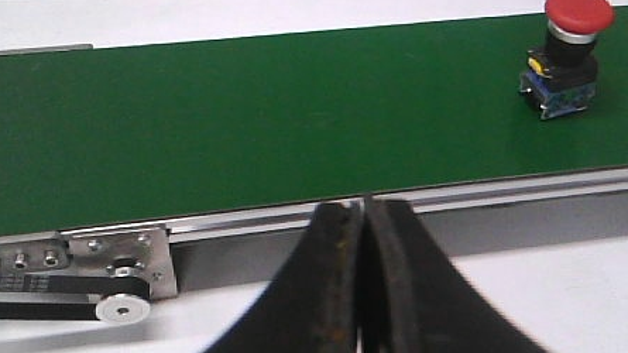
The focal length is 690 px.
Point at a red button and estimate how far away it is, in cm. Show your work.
Pixel: (577, 12)
Opposite edges: (546, 11), (613, 11)
Size in the image = 613 - 546 = 67 px
Real size ≈ 3.6 cm
Depth = focal length · real size / size in the image = 690 · 3.6 / 67 = 37.1 cm
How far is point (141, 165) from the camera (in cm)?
39.5
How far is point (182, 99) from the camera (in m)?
0.435
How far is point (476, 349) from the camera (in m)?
0.072
